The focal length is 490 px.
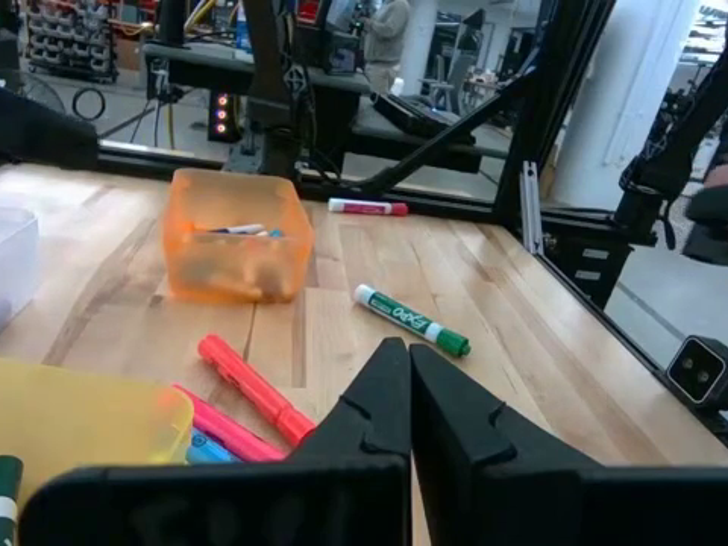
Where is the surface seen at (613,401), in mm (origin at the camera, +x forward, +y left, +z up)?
(396, -203, -105)

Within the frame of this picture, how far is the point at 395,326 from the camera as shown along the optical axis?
0.453 m

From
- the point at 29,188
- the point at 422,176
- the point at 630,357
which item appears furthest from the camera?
the point at 422,176

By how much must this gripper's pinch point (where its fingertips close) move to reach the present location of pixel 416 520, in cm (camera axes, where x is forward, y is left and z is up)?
(15.8, -1.8, -11.6)

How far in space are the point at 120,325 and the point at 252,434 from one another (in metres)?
0.158

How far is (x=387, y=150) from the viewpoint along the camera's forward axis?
1028 millimetres

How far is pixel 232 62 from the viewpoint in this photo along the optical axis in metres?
0.951

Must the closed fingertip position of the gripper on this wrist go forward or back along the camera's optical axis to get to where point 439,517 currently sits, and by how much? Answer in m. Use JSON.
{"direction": "back", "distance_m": 0.033}

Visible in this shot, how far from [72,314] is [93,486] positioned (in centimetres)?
39.9

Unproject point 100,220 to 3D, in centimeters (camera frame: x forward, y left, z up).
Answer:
(54.0, 28.9, 5.8)

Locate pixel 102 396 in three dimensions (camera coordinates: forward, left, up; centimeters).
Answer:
(24.0, 12.8, -6.1)

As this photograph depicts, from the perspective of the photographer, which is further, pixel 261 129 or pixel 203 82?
pixel 203 82

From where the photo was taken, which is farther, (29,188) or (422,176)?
(422,176)

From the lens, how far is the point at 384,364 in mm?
91

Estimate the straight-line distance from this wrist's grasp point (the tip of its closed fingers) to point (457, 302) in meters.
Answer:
0.413

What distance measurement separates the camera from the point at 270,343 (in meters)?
0.393

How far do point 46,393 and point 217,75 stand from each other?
870 mm

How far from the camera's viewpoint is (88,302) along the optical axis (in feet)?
1.304

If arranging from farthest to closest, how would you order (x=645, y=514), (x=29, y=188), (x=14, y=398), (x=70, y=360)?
(x=29, y=188)
(x=70, y=360)
(x=14, y=398)
(x=645, y=514)

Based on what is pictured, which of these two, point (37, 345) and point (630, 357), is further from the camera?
point (630, 357)

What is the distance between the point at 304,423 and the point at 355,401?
0.247 metres

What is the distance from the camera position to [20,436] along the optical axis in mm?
240

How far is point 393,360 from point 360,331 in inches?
13.44

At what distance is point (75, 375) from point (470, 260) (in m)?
0.480

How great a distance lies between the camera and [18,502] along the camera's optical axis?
23.2 cm

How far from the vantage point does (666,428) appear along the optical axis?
0.376 metres

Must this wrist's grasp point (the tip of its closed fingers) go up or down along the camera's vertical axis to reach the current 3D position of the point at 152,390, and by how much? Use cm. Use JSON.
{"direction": "down", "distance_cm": 3.7}
